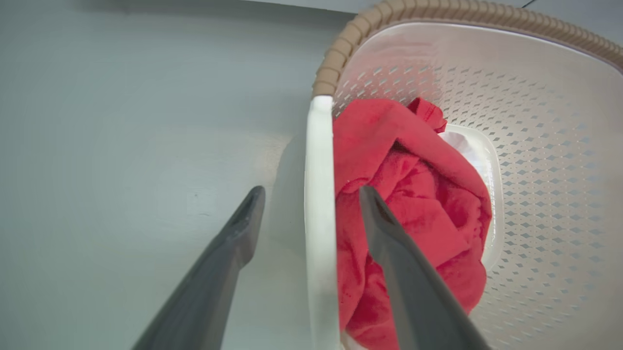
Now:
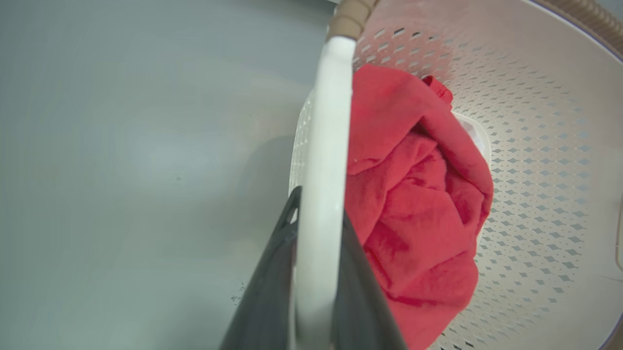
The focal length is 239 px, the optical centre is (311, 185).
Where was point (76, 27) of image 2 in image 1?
[92, 154]
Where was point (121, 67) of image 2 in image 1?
[141, 187]
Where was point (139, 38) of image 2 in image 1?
[155, 154]
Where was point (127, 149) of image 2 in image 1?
[154, 273]
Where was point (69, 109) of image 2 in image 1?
[94, 240]
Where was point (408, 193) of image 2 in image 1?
moved
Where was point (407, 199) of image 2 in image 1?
moved
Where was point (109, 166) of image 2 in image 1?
[138, 293]
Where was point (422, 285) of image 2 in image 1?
out of view
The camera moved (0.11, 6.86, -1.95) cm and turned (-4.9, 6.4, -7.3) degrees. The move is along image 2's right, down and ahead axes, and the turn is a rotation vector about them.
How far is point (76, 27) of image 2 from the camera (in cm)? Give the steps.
In image 1: (92, 154)
Lens distortion: too large to triangulate
Estimated depth: about 18.6 cm
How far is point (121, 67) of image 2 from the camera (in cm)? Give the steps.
In image 1: (141, 187)
Lens distortion: too large to triangulate
Estimated depth: about 19.8 cm
